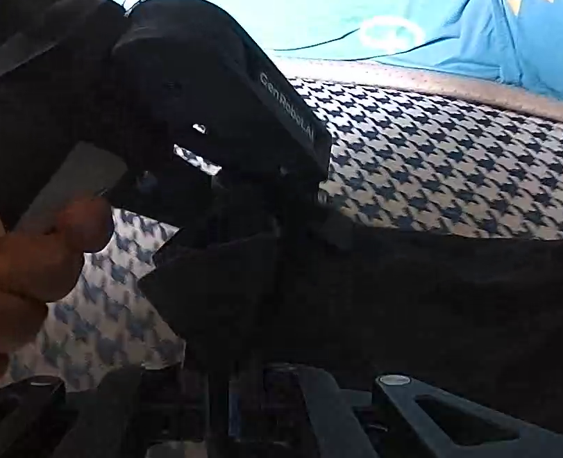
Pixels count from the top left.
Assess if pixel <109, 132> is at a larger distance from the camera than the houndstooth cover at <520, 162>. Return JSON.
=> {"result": false}
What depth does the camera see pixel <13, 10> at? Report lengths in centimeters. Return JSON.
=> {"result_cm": 13.3}
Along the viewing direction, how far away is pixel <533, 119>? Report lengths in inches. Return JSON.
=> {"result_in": 16.1}
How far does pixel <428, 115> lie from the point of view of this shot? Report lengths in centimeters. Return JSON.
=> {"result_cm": 43.2}
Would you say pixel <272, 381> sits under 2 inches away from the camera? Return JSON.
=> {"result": false}
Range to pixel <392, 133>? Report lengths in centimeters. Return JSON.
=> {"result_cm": 41.3}
